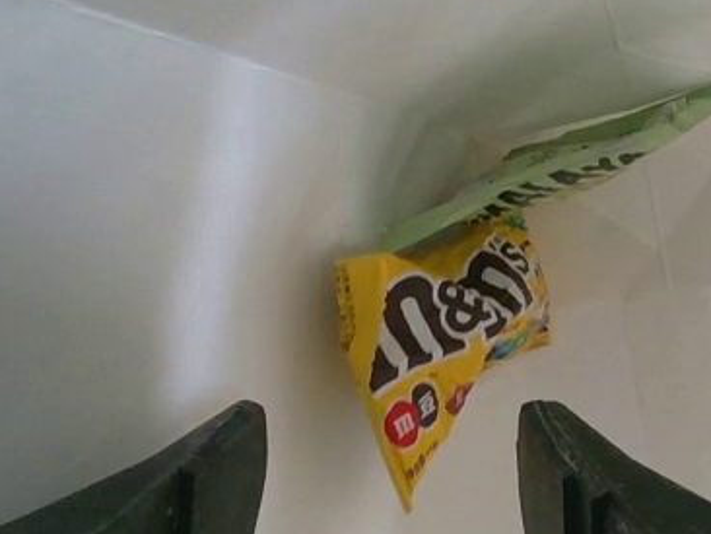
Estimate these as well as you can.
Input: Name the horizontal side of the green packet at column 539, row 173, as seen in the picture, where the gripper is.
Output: left
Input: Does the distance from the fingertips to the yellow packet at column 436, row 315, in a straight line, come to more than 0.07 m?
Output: No
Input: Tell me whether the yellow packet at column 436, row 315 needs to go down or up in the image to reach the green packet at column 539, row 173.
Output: up
